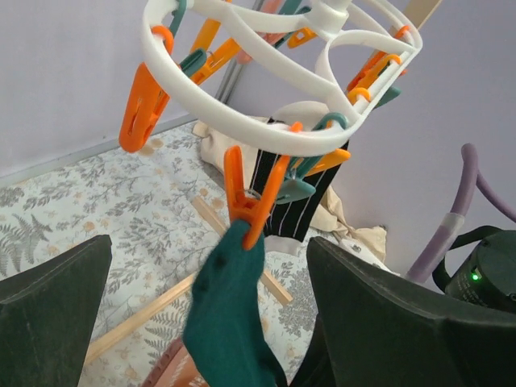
Input: Could the gripper sweep through the whole left half of the photo and hit the orange clip at [147, 101]?
A. yes
B. no
Output: A
Input: Suppose the dark teal sock at [233, 356] was accidentally set down in the orange clip at [147, 101]'s spot. To return it, should it go right or left in this view?
A. left
B. right
Output: B
Input: Zoomed in at the top of this image and scrolling down, which of the dark teal sock at [233, 356] or the orange clip at [147, 101] comes into view first?
A. the dark teal sock
B. the orange clip
Output: B
